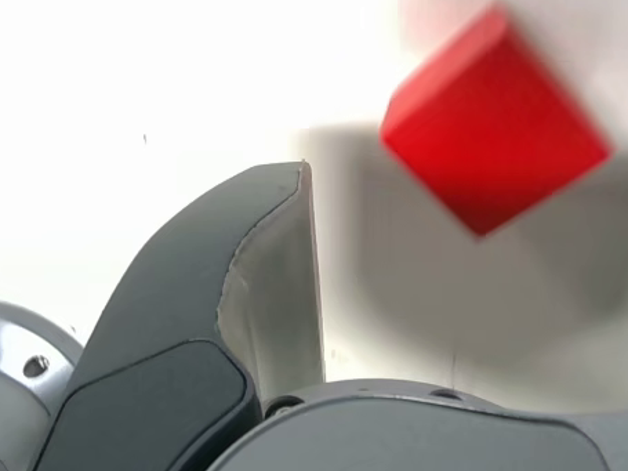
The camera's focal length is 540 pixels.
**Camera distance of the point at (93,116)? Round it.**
8 in

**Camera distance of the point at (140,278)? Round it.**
3 in

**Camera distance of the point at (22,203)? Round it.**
9 in

